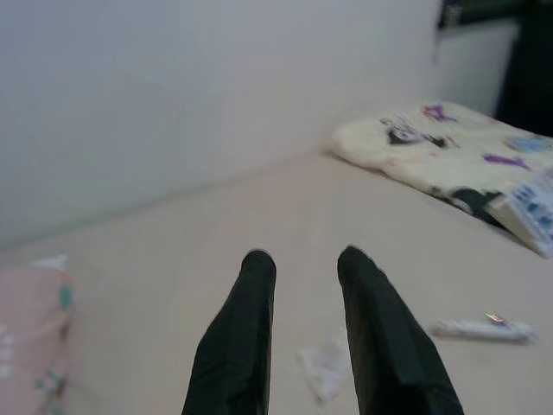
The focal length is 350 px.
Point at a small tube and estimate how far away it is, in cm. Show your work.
Position in the image: (480, 327)
Edges: (429, 329), (534, 333)
Apparent size = √((534 - 429)² + (333 - 329)²) = 105 px
Actual size ≈ 15.3 cm
Depth = focal length · actual size / apparent size = 350 · 15.3 / 105 = 51.0 cm
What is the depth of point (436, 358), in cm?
6.9
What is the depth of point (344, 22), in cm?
100.4
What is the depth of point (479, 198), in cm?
81.1
